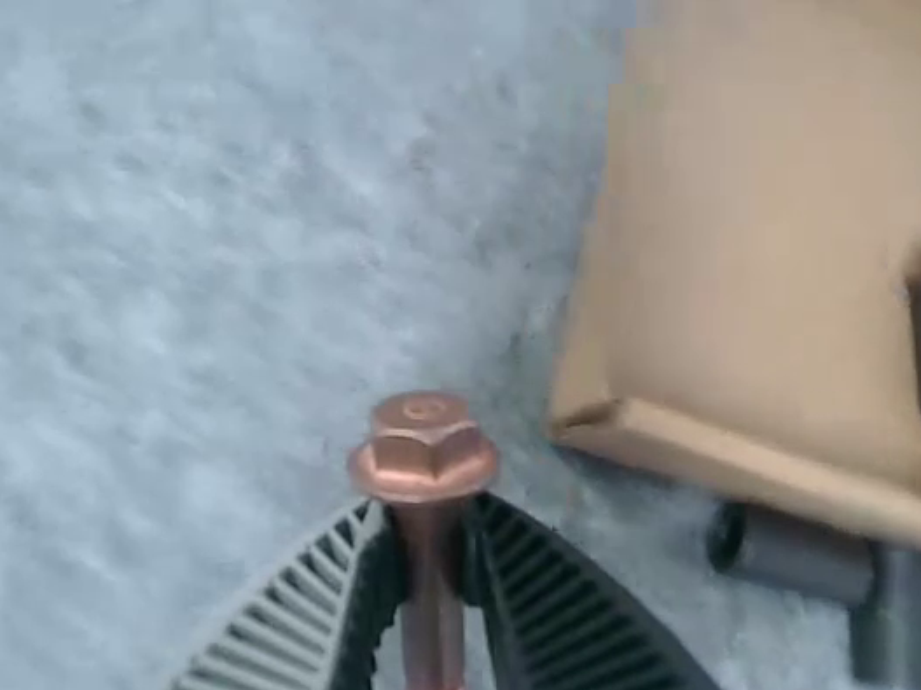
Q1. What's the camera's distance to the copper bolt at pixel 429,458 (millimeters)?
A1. 116 millimeters

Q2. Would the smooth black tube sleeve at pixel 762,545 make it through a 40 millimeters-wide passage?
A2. yes

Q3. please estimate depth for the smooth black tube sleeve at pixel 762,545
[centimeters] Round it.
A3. 18 centimeters

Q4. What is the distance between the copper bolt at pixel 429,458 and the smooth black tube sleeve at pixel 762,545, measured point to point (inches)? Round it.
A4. 4 inches

